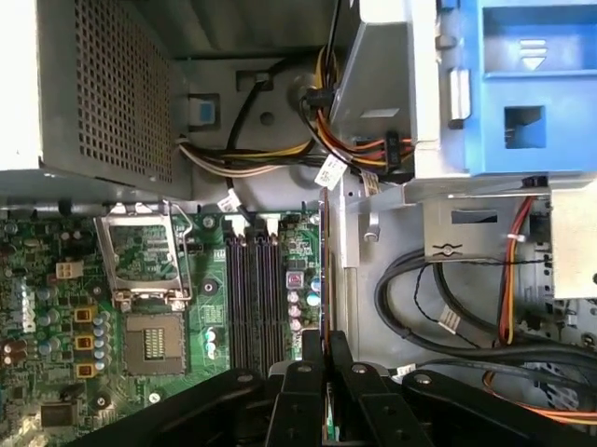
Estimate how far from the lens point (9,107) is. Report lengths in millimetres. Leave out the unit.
102

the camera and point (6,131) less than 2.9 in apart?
no

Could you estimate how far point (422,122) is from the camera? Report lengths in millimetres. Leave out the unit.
97

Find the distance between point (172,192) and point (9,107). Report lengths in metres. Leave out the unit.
0.111

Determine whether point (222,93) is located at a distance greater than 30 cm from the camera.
no

